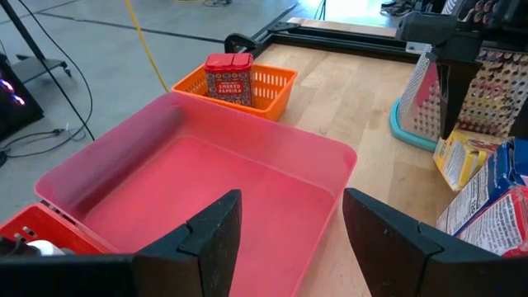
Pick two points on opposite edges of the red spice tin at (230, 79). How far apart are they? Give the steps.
Real size: about 6.2 cm
Edges: (206, 79), (250, 80)
Size in the image = sqrt((250 - 206)^2 + (80 - 79)^2) = 44 px
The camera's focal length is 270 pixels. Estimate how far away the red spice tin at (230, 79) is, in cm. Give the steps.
Distance from the camera = focal length * real size / size in the image = 270 * 6.2 / 44 = 38.0 cm
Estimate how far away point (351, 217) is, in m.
0.096
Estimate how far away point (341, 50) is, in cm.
55.3
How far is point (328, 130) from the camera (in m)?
0.379
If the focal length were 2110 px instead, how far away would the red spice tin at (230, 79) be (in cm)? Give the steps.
Distance from the camera = focal length * real size / size in the image = 2110 * 6.2 / 44 = 297.3 cm
